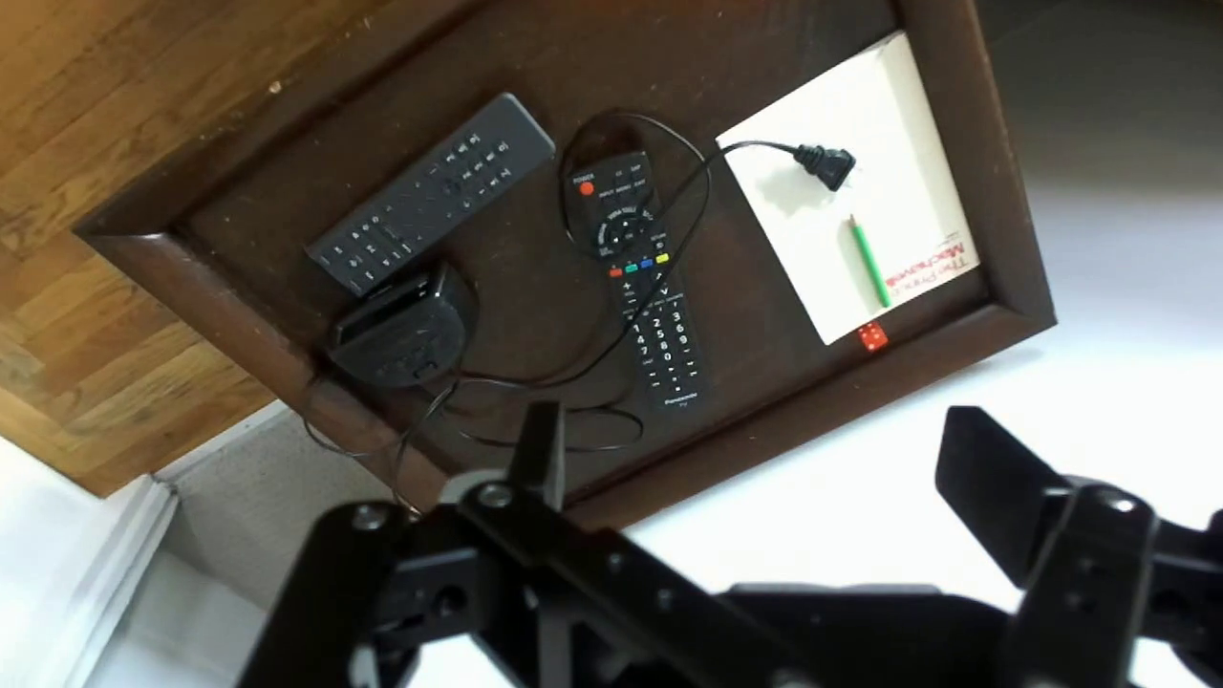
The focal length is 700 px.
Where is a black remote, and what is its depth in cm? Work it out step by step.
Pixel: (499, 146)
Opposite edges: (408, 169), (454, 228)
Size in the image = √((454 − 408)² + (228 − 169)²) = 75 px
Physical size ≈ 4.3 cm
Depth = focal length × physical size / size in the image = 700 × 4.3 / 75 = 40.1 cm
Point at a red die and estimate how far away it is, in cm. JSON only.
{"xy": [872, 335], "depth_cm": 52.9}
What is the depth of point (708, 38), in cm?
40.8
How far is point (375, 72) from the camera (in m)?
0.39
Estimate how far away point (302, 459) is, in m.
1.48
